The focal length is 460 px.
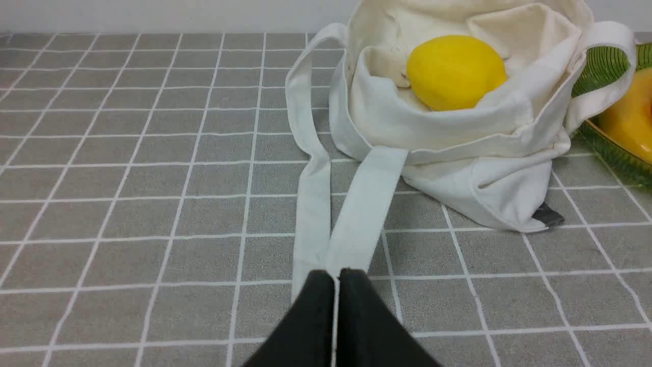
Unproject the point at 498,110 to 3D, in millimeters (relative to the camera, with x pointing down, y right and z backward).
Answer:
(-51, 110, -299)

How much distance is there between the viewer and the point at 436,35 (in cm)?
43.0

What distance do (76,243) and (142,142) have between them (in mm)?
108

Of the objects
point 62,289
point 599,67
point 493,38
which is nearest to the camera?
point 62,289

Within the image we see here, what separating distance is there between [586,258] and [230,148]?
27.0 centimetres

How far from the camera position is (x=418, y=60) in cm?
39.7

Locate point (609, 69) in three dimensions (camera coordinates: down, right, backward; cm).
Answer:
(-8.7, 20.4, -33.4)

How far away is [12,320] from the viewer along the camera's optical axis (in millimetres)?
257

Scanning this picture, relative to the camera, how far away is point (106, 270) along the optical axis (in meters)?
0.284

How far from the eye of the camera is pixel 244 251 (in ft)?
0.977

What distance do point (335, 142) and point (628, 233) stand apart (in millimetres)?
217

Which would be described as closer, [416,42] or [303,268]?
[303,268]

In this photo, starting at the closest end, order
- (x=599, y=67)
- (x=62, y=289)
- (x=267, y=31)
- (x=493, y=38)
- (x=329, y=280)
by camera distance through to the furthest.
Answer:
(x=329, y=280) → (x=62, y=289) → (x=599, y=67) → (x=493, y=38) → (x=267, y=31)

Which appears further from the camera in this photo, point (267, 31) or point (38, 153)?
point (267, 31)

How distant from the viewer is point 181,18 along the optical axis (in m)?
0.520

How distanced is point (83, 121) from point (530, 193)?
36.5 cm

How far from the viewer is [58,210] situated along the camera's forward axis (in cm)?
32.0

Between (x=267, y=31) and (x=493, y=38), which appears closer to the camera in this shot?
(x=493, y=38)

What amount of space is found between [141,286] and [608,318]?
274mm

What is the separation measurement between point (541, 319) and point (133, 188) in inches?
11.23

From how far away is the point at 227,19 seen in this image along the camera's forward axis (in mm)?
523

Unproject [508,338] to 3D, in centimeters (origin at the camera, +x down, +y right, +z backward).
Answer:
(8.3, 10.0, -25.7)

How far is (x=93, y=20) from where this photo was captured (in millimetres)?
516
